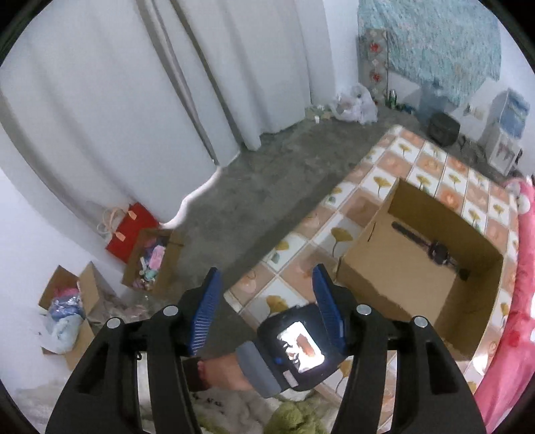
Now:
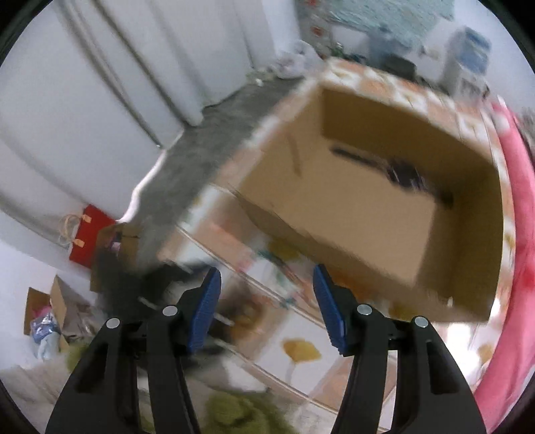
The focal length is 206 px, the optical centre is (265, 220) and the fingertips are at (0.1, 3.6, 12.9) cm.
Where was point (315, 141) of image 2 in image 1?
[384, 217]
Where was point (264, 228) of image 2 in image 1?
[343, 281]
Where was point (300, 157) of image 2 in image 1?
[374, 231]
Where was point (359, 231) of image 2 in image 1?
[402, 289]
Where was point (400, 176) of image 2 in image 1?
[436, 253]
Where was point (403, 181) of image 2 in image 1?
[437, 257]
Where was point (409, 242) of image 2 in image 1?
[432, 301]
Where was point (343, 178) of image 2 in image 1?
[398, 249]
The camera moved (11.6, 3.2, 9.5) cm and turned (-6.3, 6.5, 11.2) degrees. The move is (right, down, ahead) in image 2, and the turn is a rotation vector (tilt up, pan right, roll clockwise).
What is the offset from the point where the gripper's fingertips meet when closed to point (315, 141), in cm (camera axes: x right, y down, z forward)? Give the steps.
Match in image 1: (384, 217)
Lens distortion: too large to triangulate
Depth: about 31.2 cm
Right of the camera: about 8.3 cm
Down from the camera: about -13.1 cm
Offset = (right, down, depth) - fingertips = (8.3, -13.1, 31.2) - (0.1, 3.6, 12.9) = (8.2, -16.7, 18.3) cm
Between the fingers? no
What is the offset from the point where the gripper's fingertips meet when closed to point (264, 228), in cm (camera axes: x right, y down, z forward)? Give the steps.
Match in image 1: (343, 281)
Lens distortion: too large to triangulate
Depth: about 27.0 cm
Right of the camera = (x - centre x) * depth / focal length = (264 - 265) * 27.0 / 206 = -0.1 cm
Down from the camera = (y - centre y) * depth / focal length = (228 - 220) * 27.0 / 206 = 1.0 cm
Offset = (right, down, depth) - fingertips = (-0.1, 1.0, 27.0) - (0.1, 3.6, 12.9) = (-0.2, -2.6, 14.1) cm
Between the fingers? no
